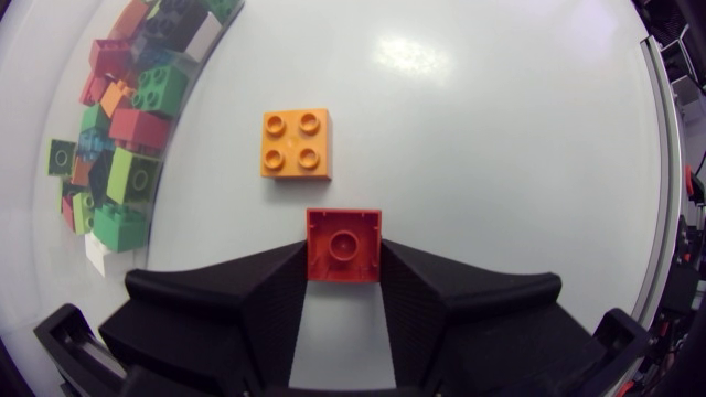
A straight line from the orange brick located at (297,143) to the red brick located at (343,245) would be 50 mm long.
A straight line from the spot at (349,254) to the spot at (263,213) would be 54 mm long.
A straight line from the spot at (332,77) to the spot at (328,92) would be 9 mm long.
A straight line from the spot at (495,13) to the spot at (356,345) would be 241 mm long.
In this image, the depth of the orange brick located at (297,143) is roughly 111 mm.
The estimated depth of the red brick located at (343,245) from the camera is 106 mm.
